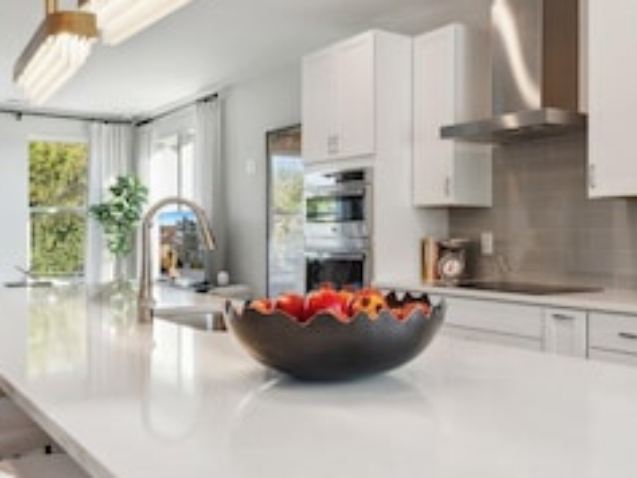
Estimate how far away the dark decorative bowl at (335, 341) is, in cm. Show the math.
Edge pixels: (225, 320), (444, 320)
Actual span ≈ 38.7 cm
Span in pixels = 444 − 225 = 219 px
Focal length ≈ 760 px
Distance = focal length × actual span ÷ span in pixels = 760 × 38.7 ÷ 219 = 134.3 cm
